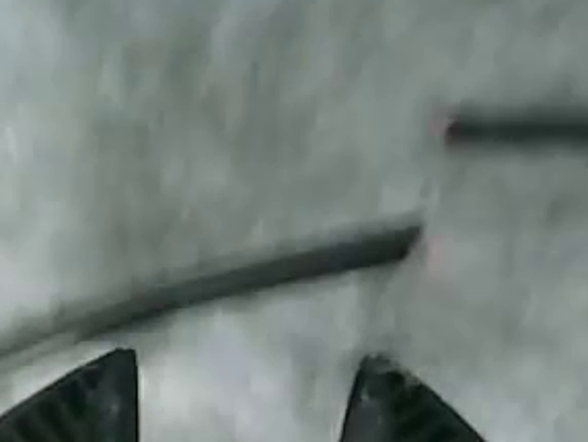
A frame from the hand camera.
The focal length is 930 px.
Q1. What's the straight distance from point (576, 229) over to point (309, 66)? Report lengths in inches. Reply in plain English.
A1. About 1.6 inches.

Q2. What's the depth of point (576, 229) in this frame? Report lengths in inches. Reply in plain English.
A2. Around 5.0 inches.

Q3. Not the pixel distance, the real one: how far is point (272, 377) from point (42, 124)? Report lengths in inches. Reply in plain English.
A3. Just about 1.9 inches.

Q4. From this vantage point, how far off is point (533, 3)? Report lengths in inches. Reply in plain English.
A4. 4.6 inches from the camera.

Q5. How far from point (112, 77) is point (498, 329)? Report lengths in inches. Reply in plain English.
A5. It comes to 2.5 inches.

